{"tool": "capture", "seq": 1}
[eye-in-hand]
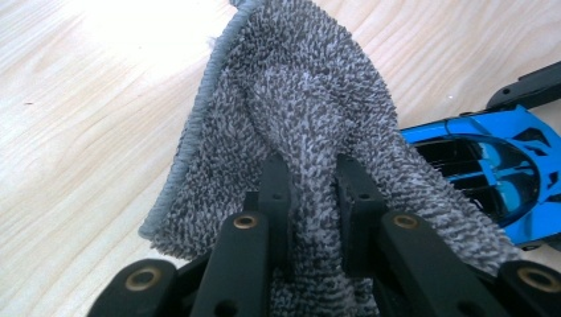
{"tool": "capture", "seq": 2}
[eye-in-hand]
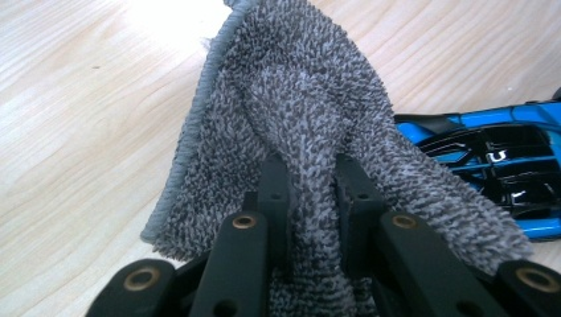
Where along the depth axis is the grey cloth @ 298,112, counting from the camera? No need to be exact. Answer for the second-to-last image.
Approximately 4 in.
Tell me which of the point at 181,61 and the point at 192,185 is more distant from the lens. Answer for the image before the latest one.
Probably the point at 181,61.
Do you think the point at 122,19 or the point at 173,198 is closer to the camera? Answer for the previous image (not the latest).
The point at 173,198.
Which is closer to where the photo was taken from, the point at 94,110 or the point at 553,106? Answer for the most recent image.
The point at 553,106 is the nearer one.
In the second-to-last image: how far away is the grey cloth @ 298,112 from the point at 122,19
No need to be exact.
Estimated: 7 in.
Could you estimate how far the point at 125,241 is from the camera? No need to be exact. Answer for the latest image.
About 6 in from the camera.
